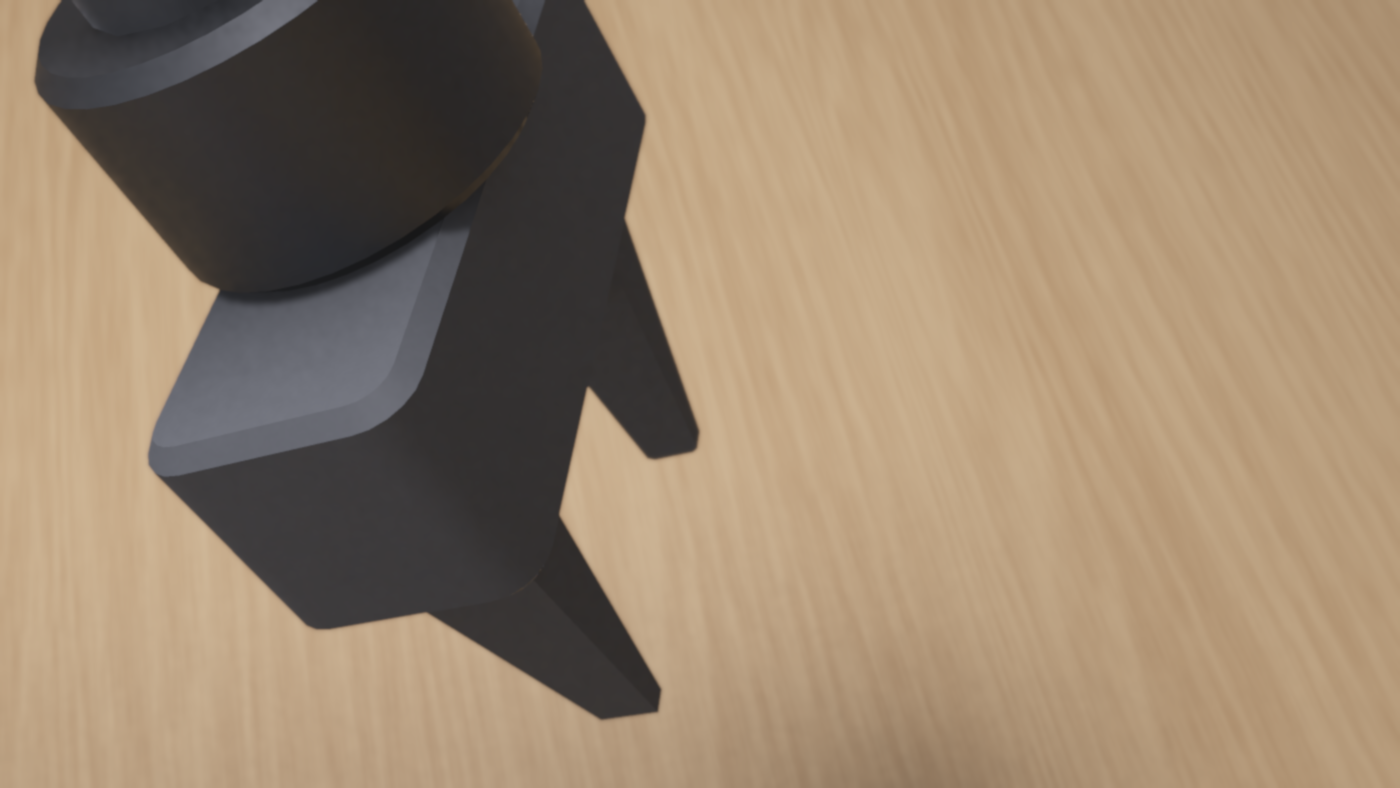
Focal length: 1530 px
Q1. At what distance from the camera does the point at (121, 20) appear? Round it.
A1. 21 centimeters

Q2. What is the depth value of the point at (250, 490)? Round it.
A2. 21 centimeters

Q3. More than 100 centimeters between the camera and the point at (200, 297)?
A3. Nope

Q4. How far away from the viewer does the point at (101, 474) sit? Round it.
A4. 61 centimeters

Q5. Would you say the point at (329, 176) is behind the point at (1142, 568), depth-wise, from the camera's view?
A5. Nope

